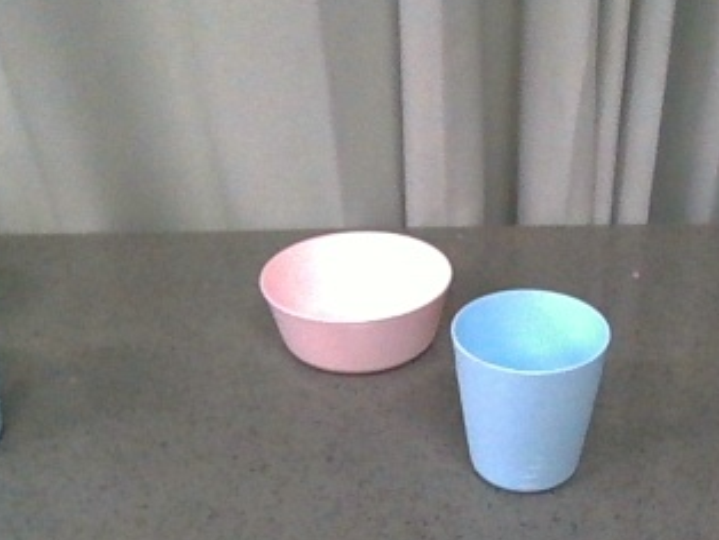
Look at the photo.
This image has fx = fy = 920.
(1) Give me the depth of the spot at (433, 520). Use a full sentence.
Solution: The spot at (433, 520) appears at a camera distance of 44.0 cm.
(2) Is the distance from the camera to the spot at (514, 387) smaller than the distance from the camera to the spot at (694, 14)? True or false?
Solution: True.
(3) Can you tell how far the spot at (257, 35) is from the camera? Use a full sentence.
Solution: From where the picture was taken, the spot at (257, 35) is about 69.4 cm away.
(4) Quick one: depth of the spot at (385, 339)? Use a full sentence.
Solution: From the viewpoint of this photo, the spot at (385, 339) is 54.7 cm away.
(5) Which one is farther, camera-wise: the spot at (129, 168) or the spot at (431, 323)? Use a full sentence.
Solution: As for the spot at (129, 168) and the spot at (431, 323), the farther away is the spot at (129, 168).
